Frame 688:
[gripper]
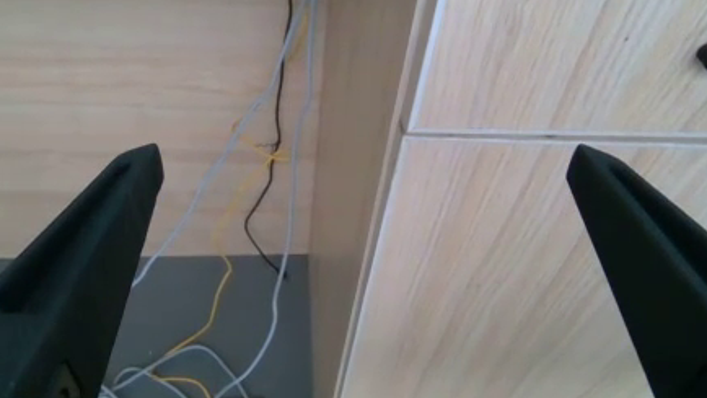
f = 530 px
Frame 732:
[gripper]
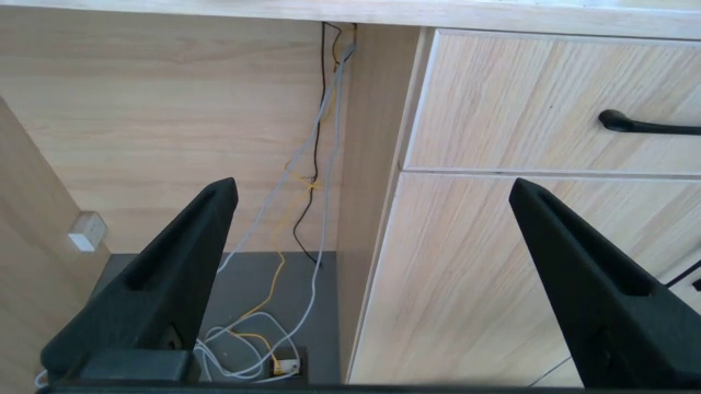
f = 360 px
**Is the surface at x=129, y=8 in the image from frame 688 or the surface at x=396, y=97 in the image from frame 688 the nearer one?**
The surface at x=396, y=97 in the image from frame 688.

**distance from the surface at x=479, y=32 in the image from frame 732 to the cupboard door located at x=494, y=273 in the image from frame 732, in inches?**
11.9 inches.

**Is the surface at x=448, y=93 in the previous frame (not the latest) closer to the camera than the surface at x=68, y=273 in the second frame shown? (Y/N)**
Y.

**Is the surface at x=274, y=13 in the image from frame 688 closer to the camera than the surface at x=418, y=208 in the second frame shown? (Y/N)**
N.

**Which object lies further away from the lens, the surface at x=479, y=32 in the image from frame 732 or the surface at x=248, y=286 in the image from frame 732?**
The surface at x=248, y=286 in the image from frame 732.

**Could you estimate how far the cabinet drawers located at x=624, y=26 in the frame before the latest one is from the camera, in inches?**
10.6 inches.

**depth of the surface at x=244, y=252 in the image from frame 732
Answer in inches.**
49.5 inches.

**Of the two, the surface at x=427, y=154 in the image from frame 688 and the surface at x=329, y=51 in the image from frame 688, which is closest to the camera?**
The surface at x=427, y=154 in the image from frame 688.

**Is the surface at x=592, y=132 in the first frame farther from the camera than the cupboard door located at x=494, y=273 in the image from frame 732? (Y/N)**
N.

